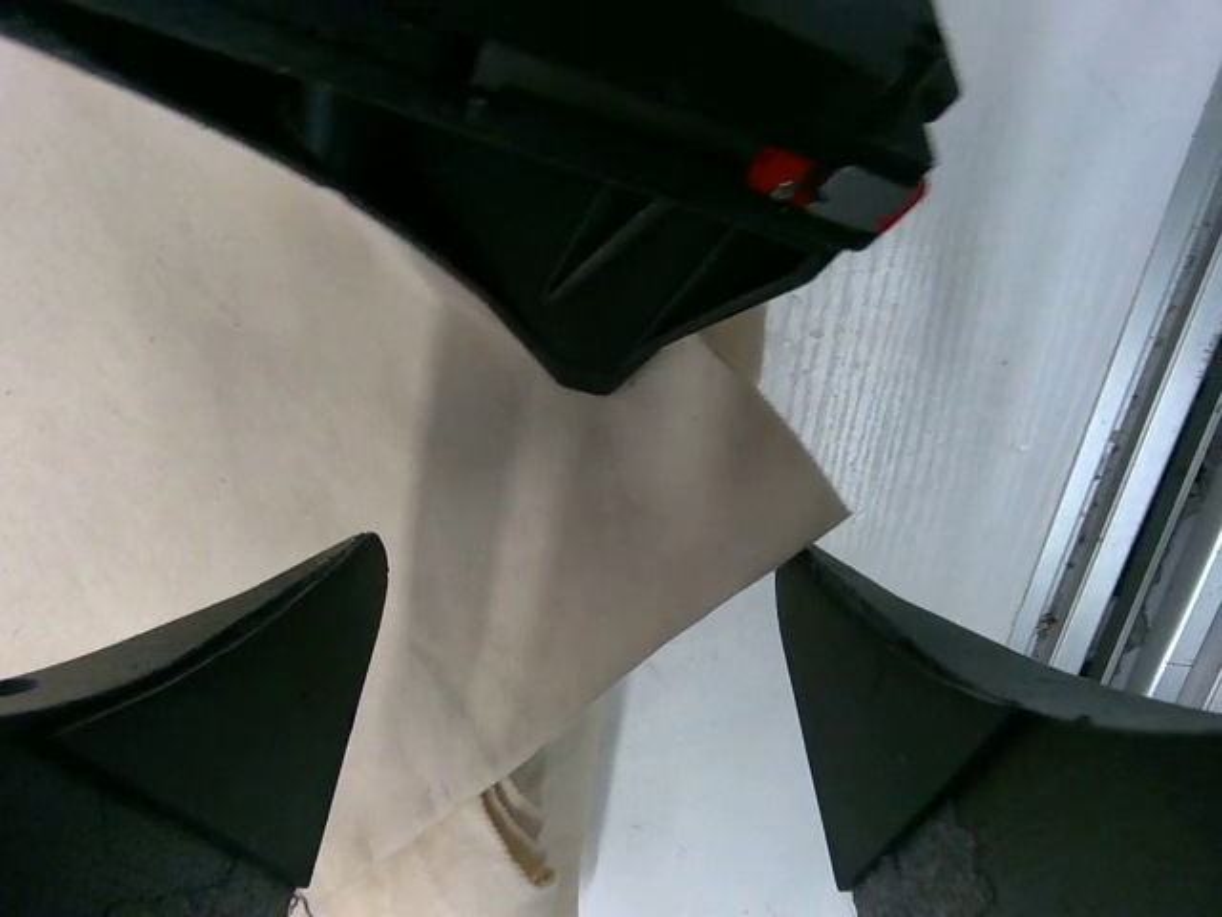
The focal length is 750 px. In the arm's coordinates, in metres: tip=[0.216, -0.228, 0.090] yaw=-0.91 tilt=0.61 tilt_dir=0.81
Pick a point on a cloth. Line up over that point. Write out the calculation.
Cloth: at (249, 381)
Spot straight below the gripper: (597, 511)
Offset right in the image ≈ -0.087 m
Offset up in the image ≈ 0.026 m
Image right, in the arm's axes = (cos(yaw), sin(yaw)) = (cos(-0.91), sin(-0.91)) = (0.614, -0.790)
Image up, in the arm's axes = (-sin(yaw), cos(yaw)) = (0.790, 0.614)
Move = offset right × image right + offset up × image up = -0.087 × (0.614, -0.790) + 0.026 × (0.790, 0.614) = (-0.033, 0.085) m
Target = tip + move = (0.216, -0.228) + (-0.033, 0.085) = (0.183, -0.143) m
Distance to move = √((-0.033)² + 0.085²) = 0.091 m
Already lined up (within 0.02 m)? 0.091 ≥ 0.02, so no
